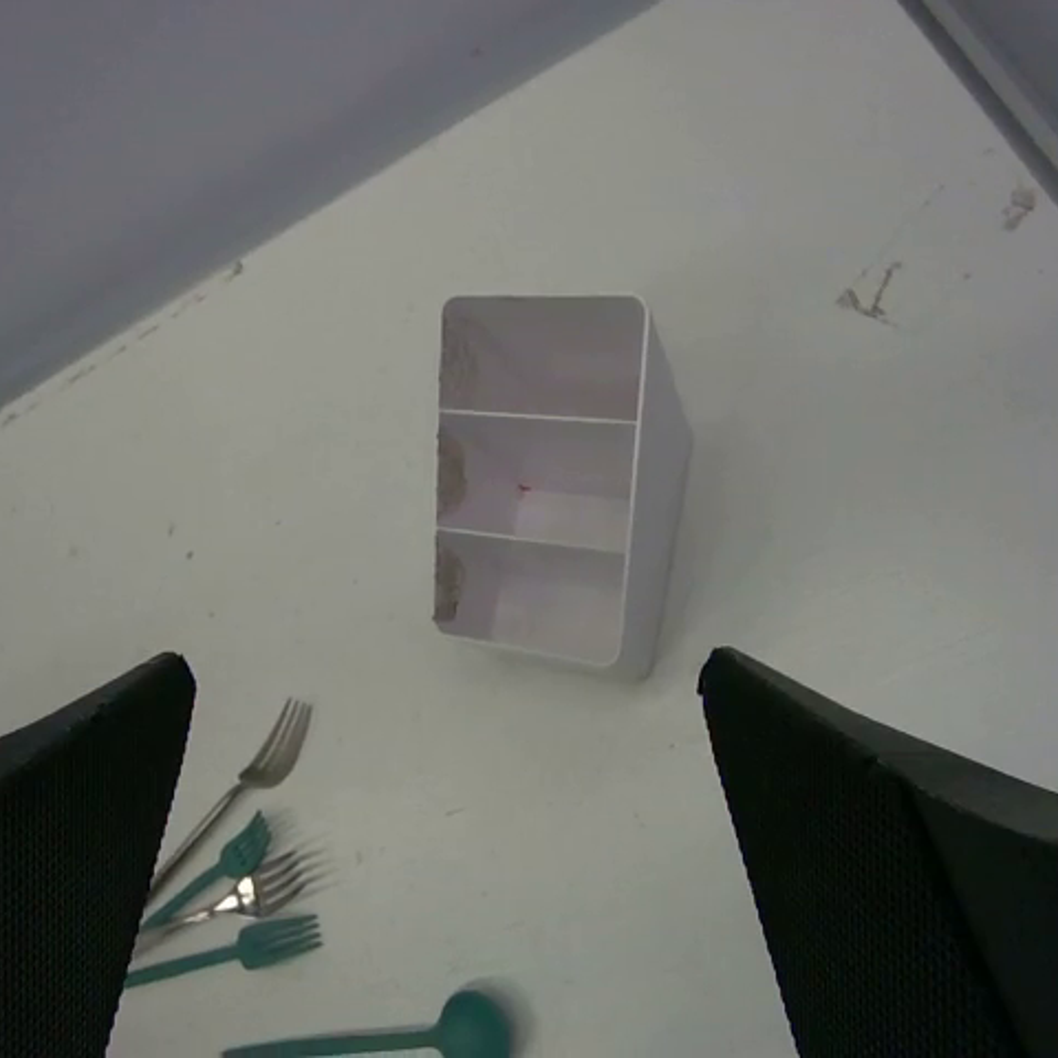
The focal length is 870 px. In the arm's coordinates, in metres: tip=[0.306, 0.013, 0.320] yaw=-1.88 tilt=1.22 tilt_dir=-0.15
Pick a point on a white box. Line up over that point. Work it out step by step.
White box: pixel (563, 428)
Going straight down, the gripper lands at: (720, 758)
Gap right in the image: about -0.041 m
Gap up in the image: about 0.137 m
Image right, in the arm's axes = (cos(yaw), sin(yaw)) = (cos(-1.88), sin(-1.88)) = (-0.304, -0.953)
Image up, in the arm's axes = (-sin(yaw), cos(yaw)) = (0.953, -0.304)
Move = gap right * image right + gap up * image up = -0.041 * (-0.304, -0.953) + 0.137 * (0.953, -0.304) = (0.143, -0.003) m
Target = tip + move = (0.306, 0.013) + (0.143, -0.003) = (0.449, 0.010) m
Distance to move = sqrt(0.143^2 + (-0.003)^2) = 0.143 m
Lined up already (within 0.02 m)? 0.143 >= 0.02, so no
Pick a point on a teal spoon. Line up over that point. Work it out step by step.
Teal spoon: pixel (474, 1026)
Going straight down, the gripper lands at: (720, 758)
Gap right in the image: about -0.124 m
Gap up in the image: about -0.124 m
Image right, in the arm's axes = (cos(yaw), sin(yaw)) = (cos(-1.88), sin(-1.88)) = (-0.304, -0.953)
Image up, in the arm's axes = (-sin(yaw), cos(yaw)) = (0.953, -0.304)
Move = gap right * image right + gap up * image up = -0.124 * (-0.304, -0.953) + (-0.124) * (0.953, -0.304) = (-0.080, 0.156) m
Target = tip + move = (0.306, 0.013) + (-0.080, 0.156) = (0.226, 0.169) m
Distance to move = sqrt((-0.080)^2 + 0.156^2) = 0.175 m
Lined up already (within 0.02 m)? 0.175 >= 0.02, so no
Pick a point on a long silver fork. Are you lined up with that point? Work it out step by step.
Long silver fork: pixel (274, 761)
Going straight down, the gripper lands at: (720, 758)
Gap right in the image: about -0.257 m
Gap up in the image: about 0.005 m
Image right, in the arm's axes = (cos(yaw), sin(yaw)) = (cos(-1.88), sin(-1.88)) = (-0.304, -0.953)
Image up, in the arm's axes = (-sin(yaw), cos(yaw)) = (0.953, -0.304)
Move = gap right * image right + gap up * image up = -0.257 * (-0.304, -0.953) + 0.005 * (0.953, -0.304) = (0.083, 0.243) m
Target = tip + move = (0.306, 0.013) + (0.083, 0.243) = (0.389, 0.256) m
Distance to move = sqrt(0.083^2 + 0.243^2) = 0.257 m
Lined up (within 0.02 m)? 0.257 >= 0.02, so no
